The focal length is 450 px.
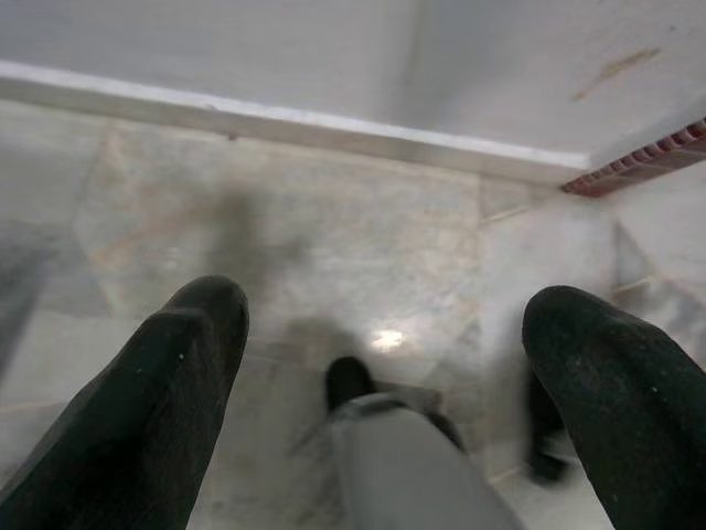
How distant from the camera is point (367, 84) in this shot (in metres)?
0.484

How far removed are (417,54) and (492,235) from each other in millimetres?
348

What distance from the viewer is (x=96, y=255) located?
631mm

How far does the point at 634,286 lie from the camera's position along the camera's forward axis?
0.703m

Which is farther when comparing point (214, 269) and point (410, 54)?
point (214, 269)

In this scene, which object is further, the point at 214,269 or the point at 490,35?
the point at 214,269

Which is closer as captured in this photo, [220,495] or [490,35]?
[490,35]

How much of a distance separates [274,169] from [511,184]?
1.197 ft

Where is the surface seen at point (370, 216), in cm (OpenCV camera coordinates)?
(1.4, -7.3, 68.0)

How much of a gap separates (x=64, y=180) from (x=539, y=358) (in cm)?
72.1

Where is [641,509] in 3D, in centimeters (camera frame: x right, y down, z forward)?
(4.2, 3.7, 6.7)

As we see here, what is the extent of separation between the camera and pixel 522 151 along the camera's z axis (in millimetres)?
603

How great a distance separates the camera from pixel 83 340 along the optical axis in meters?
0.625

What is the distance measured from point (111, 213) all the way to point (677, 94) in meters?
0.691

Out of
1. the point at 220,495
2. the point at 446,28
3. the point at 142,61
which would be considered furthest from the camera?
the point at 220,495

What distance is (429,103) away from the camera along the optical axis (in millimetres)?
504

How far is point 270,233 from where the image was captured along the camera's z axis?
665 millimetres

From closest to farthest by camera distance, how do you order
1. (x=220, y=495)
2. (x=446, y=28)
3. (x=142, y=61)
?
(x=446, y=28), (x=142, y=61), (x=220, y=495)

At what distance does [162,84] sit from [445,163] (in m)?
0.398

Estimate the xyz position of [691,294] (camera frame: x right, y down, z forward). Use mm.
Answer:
(522, 46, 708)

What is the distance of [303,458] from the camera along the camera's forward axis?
641 mm

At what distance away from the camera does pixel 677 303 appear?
27.79 inches

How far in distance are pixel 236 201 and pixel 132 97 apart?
0.612 feet
